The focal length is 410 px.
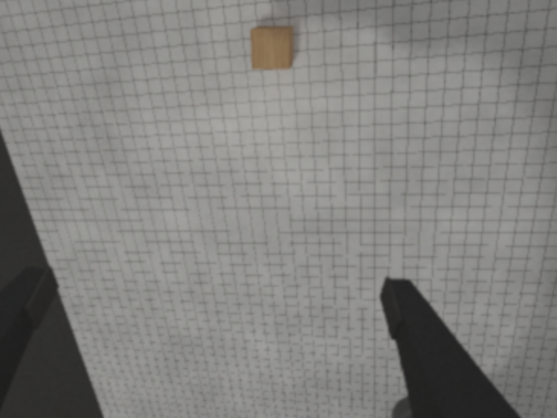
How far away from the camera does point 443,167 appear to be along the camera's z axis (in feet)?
1.16

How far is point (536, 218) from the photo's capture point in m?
0.36

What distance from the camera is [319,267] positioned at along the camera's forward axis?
419 mm

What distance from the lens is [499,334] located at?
428 mm

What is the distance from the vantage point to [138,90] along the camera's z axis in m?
0.35

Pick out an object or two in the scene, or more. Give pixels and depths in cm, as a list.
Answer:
- block [272, 46]: 29.5 cm

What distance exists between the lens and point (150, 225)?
16.64 inches

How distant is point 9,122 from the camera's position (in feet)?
1.27

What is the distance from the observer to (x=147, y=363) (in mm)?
524
